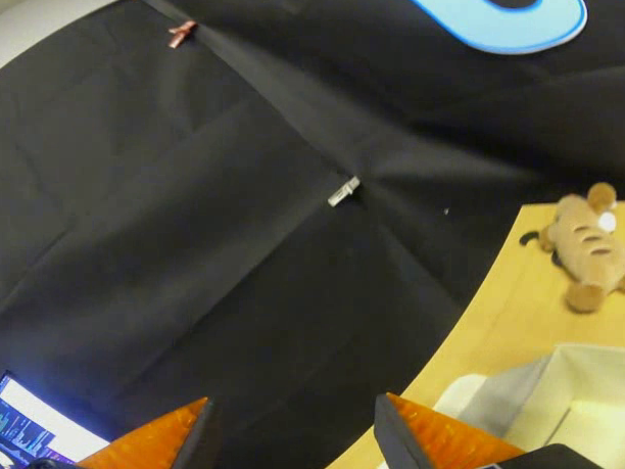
Input: Along the viewing direction, how far away is the wooden table at 523,297? A rough figure will do. Tell me briefly.
Output: Looking through the camera, the wooden table at 523,297 is about 19 inches away.
Input: What's the range from the camera to point 400,134? A rough figure will do. Tell me briefly.
Output: The z-distance from the camera to point 400,134 is 32 inches.
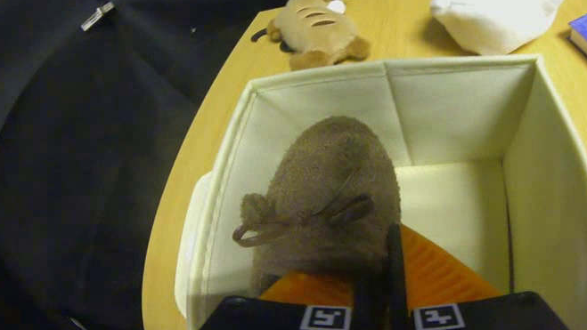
Input: Along the viewing direction, how far away is point 559,249? A rough figure will do. Tell me briefly.
Output: Looking through the camera, point 559,249 is about 4 inches away.
Input: What's the range from the camera to point 504,174? A rough figure will do. Tell me briefly.
Output: The z-distance from the camera to point 504,174 is 9 inches.
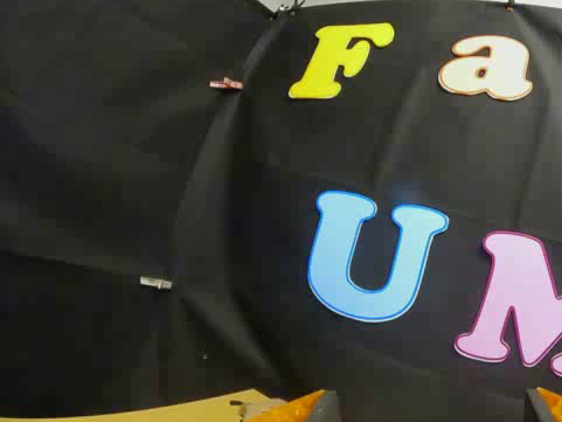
Input: Along the viewing direction, how far away is point 144,284? A rough figure will do. Tell me briefly.
Output: Looking through the camera, point 144,284 is about 47 inches away.
Input: What's the range from the camera to point 257,110? A rough figure will do. Tell me briefly.
Output: The z-distance from the camera to point 257,110 is 51 inches.
